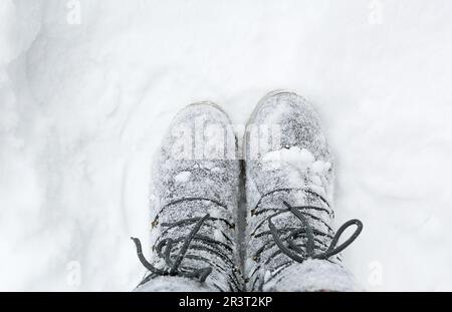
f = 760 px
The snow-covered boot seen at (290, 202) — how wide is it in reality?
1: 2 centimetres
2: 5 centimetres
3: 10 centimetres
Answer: 3: 10 centimetres
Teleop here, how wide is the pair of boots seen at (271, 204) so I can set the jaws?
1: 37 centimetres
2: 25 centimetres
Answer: 2: 25 centimetres
